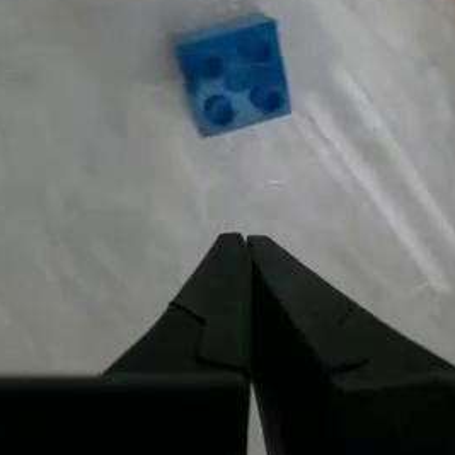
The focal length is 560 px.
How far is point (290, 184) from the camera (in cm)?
21.7
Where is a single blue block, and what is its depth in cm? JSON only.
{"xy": [232, 74], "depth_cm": 19.0}
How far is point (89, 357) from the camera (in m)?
0.233
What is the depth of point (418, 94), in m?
0.210
